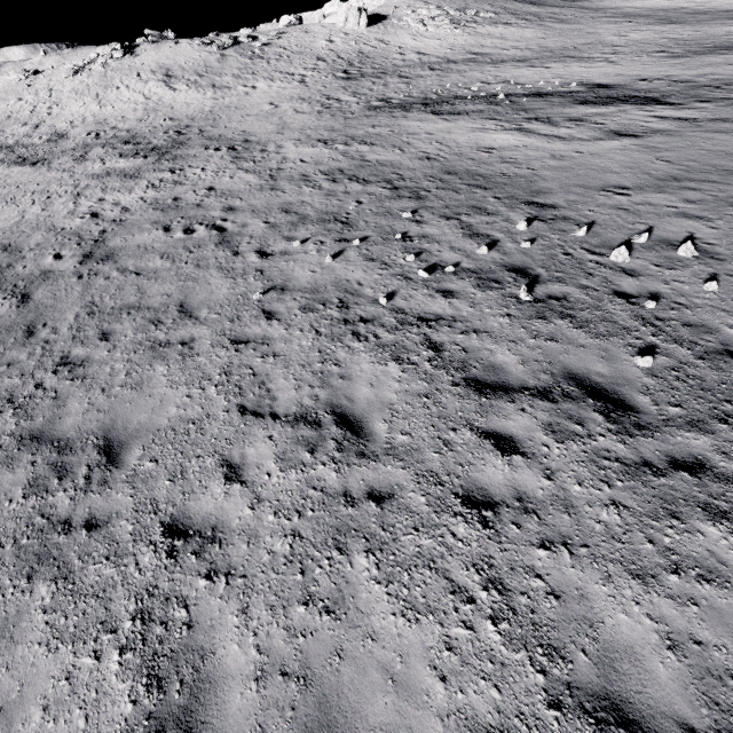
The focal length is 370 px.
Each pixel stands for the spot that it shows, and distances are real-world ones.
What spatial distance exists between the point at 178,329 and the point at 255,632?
22.4 ft

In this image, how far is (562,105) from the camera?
20531mm

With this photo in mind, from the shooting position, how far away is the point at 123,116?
1236 inches

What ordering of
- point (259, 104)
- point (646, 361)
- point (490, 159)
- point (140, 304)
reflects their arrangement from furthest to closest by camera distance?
1. point (259, 104)
2. point (490, 159)
3. point (140, 304)
4. point (646, 361)

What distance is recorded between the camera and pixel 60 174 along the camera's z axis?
21406 mm

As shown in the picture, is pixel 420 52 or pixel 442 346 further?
pixel 420 52

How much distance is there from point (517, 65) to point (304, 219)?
32558 mm

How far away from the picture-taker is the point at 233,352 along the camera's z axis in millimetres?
7809

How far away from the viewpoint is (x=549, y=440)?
5.40 m

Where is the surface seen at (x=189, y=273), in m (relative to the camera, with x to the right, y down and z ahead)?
(-5.19, -2.74, 10.75)

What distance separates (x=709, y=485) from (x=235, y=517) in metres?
6.23

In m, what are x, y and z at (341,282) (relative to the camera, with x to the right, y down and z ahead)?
(-0.63, -2.15, 9.37)

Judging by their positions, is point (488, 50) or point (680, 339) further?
point (488, 50)

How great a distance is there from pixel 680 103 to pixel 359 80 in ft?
84.9

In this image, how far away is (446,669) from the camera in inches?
144

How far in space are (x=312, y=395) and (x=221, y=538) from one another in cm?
265

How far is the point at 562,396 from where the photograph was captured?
19.5 ft

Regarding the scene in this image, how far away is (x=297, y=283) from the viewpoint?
959 centimetres

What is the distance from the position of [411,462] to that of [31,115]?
50267 mm

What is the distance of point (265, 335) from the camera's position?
8.12 m

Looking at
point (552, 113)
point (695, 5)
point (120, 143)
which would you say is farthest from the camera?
point (695, 5)

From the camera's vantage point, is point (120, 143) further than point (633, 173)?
Yes

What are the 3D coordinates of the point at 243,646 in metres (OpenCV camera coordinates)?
(-1.34, 3.05, 4.00)
